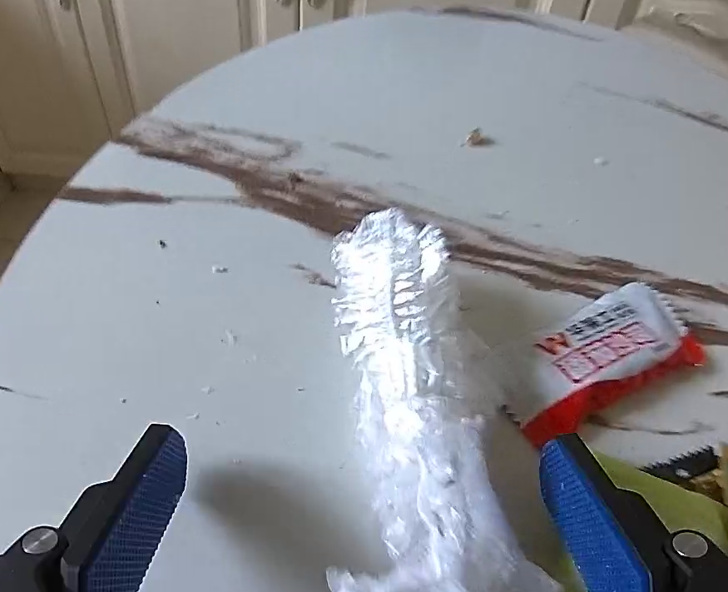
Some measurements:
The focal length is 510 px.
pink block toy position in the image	Not in frame
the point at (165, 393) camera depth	5in
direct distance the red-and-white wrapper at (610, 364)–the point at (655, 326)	1in
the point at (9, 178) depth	42in
